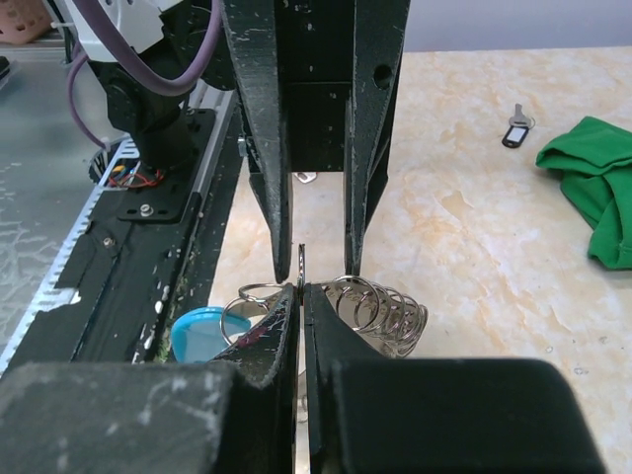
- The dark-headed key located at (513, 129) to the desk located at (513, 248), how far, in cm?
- About 18.5 cm, straight-line.
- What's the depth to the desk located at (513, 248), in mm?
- I'd estimate 371 mm.
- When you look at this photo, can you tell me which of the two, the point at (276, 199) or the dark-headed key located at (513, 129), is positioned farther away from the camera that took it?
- The dark-headed key located at (513, 129) sits farther back.
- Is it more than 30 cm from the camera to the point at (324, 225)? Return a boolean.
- True
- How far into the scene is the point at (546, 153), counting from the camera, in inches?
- Depth: 16.0 in.
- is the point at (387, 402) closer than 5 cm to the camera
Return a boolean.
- True
